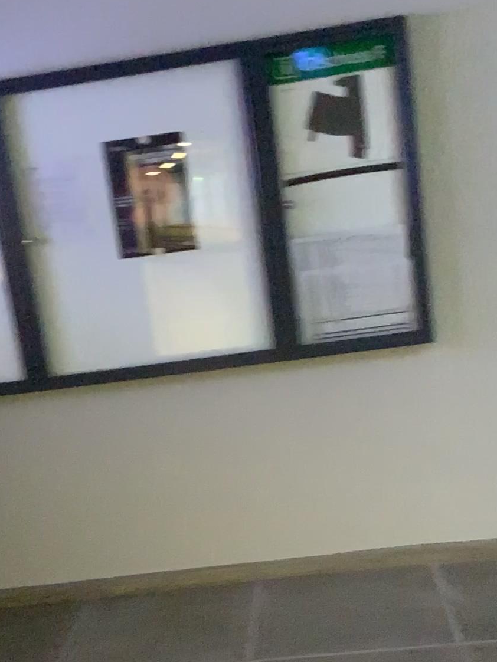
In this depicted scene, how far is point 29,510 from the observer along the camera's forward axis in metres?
3.67

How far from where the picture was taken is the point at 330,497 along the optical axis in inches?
142

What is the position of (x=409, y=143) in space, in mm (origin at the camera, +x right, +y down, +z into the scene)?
(568, -659, 3388)

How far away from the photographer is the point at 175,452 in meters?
3.61

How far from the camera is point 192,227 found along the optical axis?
3471 mm

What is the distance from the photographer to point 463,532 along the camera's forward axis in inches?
141

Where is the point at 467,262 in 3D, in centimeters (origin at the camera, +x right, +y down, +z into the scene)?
(79, -24, 344)

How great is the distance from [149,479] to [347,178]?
1362 millimetres

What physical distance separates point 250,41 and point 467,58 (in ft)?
2.47

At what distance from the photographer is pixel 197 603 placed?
11.4 feet

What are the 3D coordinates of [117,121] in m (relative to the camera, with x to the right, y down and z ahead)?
(-0.47, -0.75, 3.43)

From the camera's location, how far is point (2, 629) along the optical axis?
3.47 metres

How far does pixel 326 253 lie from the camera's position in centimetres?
345

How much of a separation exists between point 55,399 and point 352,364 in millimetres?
1142

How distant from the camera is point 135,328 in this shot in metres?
3.55
